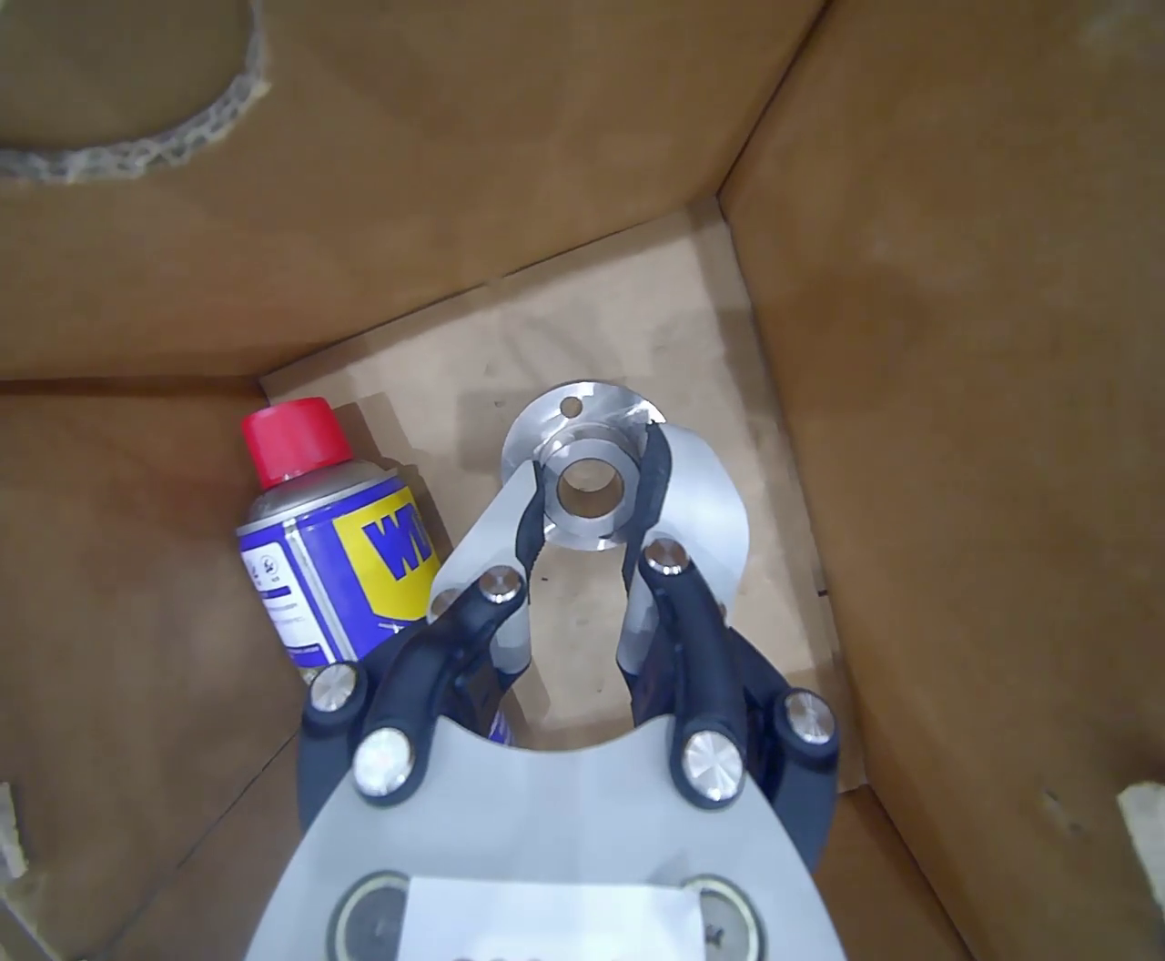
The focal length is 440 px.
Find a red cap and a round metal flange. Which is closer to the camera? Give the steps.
Red cap: at (293, 439), depth ~ 15.5 cm
Round metal flange: at (576, 421), depth ~ 13.1 cm
Comparison: 13.1 < 15.5
Closer to the camera: round metal flange
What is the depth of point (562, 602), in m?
0.205
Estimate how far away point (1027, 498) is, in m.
0.071
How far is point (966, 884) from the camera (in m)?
0.127
